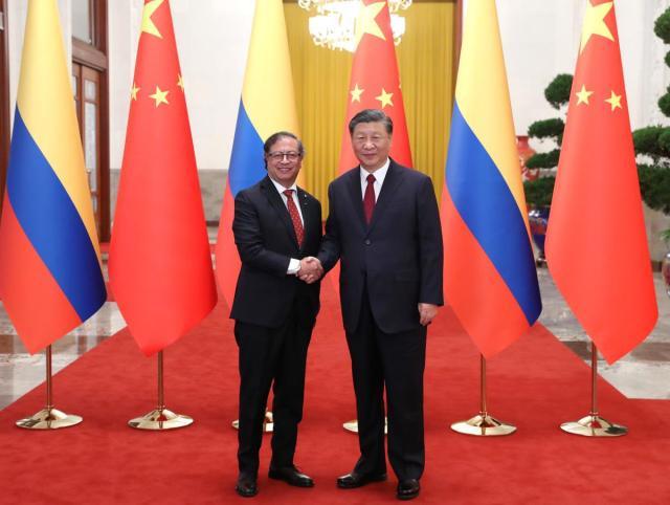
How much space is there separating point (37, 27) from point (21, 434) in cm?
178

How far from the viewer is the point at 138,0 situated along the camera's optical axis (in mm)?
14422

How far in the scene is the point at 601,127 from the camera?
3.82 meters

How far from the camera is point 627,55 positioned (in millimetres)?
10500

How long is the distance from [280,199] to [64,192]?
1.27 metres

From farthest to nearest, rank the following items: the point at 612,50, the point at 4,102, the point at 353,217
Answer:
the point at 4,102, the point at 612,50, the point at 353,217

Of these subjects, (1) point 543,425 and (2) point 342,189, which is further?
(1) point 543,425

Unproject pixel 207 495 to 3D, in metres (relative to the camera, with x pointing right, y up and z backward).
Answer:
(-0.45, -0.85, -3.13)

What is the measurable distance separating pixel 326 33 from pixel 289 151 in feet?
32.2

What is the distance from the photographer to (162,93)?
391 cm

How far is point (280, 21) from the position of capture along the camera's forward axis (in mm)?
4234

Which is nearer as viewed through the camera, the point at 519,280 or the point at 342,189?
the point at 342,189

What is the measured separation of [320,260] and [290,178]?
1.06 feet

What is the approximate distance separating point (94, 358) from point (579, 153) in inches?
127

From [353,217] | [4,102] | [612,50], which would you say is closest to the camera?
[353,217]

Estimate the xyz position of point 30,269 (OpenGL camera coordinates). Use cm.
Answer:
(-135, -8, -396)

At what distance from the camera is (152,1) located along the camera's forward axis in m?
3.96

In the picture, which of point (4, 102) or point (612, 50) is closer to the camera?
point (612, 50)

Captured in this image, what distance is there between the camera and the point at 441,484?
3.27 metres

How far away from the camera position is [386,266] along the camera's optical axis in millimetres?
3062

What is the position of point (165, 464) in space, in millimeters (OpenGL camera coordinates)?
(-660, -827, -3467)

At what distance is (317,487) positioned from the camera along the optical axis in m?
3.21

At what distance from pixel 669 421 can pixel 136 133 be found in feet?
9.09
